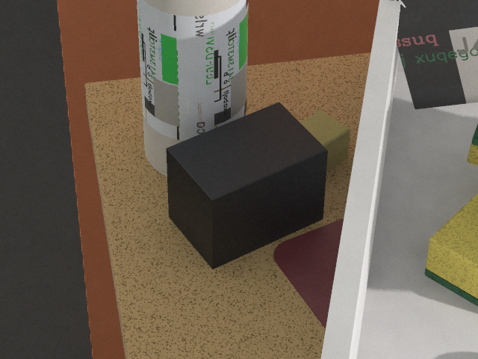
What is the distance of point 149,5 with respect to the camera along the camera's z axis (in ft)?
3.045

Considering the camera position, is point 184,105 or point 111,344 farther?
point 111,344

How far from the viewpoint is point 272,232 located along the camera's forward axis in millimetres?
971

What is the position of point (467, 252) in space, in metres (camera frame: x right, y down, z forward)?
(0.150, 0.048, 0.921)

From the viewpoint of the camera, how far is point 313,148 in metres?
0.950

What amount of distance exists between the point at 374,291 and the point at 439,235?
0.058 meters

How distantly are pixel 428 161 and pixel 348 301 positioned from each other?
34.2 centimetres

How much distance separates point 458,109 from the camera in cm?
108.0

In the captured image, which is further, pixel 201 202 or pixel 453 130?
pixel 453 130

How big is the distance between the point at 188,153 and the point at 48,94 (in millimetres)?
1162

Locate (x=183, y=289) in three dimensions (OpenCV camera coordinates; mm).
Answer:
(-38, 74, 947)

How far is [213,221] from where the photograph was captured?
92.8 cm

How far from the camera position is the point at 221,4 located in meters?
0.920

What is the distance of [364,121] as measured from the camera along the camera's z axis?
0.815 metres

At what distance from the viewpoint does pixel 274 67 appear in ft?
3.673

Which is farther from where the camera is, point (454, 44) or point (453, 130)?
point (453, 130)

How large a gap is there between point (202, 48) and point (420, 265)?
210 millimetres
